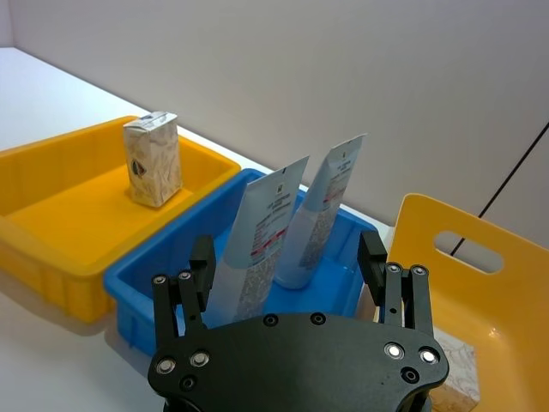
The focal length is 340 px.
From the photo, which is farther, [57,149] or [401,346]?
[57,149]

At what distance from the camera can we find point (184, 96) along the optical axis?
613mm

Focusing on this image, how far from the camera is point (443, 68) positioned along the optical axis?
42.8 centimetres

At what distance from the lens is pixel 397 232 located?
0.395 meters

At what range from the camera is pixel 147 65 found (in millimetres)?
614

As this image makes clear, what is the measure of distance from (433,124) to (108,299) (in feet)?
1.451

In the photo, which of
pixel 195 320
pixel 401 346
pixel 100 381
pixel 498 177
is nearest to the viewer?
pixel 401 346

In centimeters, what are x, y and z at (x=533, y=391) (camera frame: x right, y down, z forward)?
(24.7, 18.1, 32.1)

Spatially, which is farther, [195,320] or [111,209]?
[111,209]

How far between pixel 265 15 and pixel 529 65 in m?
0.347

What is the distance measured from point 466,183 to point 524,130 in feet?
0.311

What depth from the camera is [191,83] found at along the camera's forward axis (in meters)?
0.594

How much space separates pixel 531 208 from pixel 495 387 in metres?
0.248

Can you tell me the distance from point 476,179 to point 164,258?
0.425 m

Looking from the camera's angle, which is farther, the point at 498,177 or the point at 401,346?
the point at 498,177

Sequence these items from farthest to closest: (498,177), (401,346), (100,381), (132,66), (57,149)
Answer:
1. (132,66)
2. (498,177)
3. (57,149)
4. (100,381)
5. (401,346)

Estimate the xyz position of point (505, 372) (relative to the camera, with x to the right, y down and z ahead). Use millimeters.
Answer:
(246, 181, 357)

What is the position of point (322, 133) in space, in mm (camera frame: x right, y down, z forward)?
(73, -112, 535)

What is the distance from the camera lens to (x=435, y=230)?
390 mm

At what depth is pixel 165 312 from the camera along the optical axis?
0.458ft

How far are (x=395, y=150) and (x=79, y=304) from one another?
0.436 m

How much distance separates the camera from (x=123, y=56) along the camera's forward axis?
62.5cm

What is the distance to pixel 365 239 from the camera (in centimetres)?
17.2
